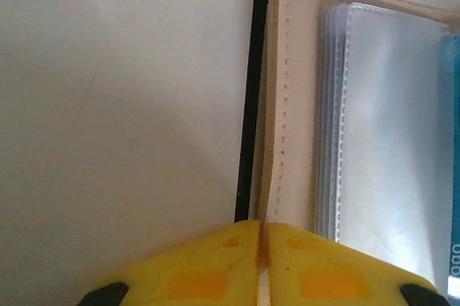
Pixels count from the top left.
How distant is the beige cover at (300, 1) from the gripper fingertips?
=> The fingertips are 58 mm from the beige cover at (300, 1).
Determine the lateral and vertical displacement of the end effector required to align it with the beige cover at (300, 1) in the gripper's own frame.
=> The in-plane displacement from the gripper axis to the beige cover at (300, 1) amounts to 9 mm right and 49 mm up.
